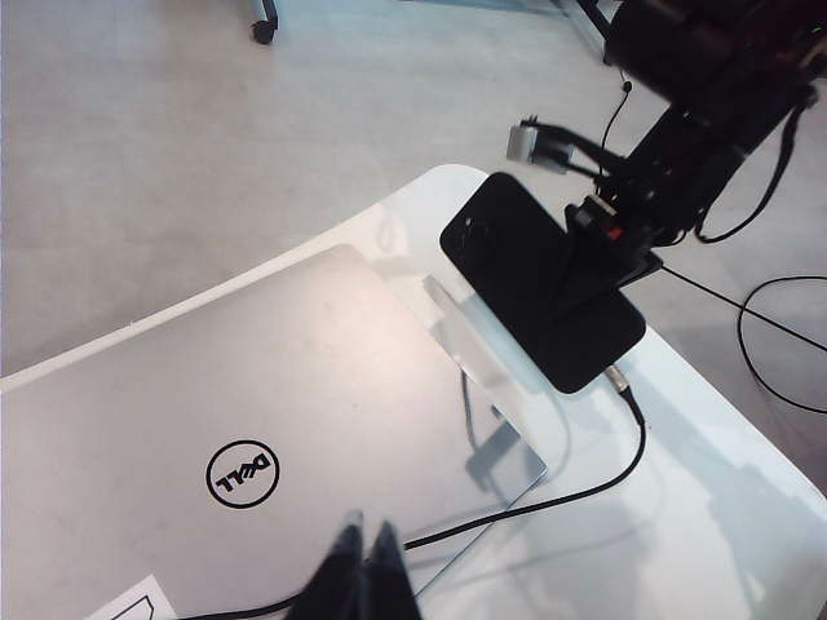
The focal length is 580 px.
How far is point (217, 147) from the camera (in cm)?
145.3
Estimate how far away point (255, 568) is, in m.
0.313
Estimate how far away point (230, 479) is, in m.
0.335
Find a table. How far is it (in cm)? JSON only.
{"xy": [697, 518], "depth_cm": 42.5}
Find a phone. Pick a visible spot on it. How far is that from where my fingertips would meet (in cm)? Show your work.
Where the fingertips would meet: pixel (367, 546), depth ≈ 9.5 cm
Phone: pixel (503, 252), depth ≈ 44.3 cm
Ahead = object depth − fingertip depth = 44.3 − 9.5 = 34.8 cm
Right of the fingertips ≈ 6.9 cm
Down from the fingertips ≈ -8.3 cm
Distance = √(ahead² + right² + down²) = √(34.8² + 6.9² + (-8.3)²) = 36.4 cm
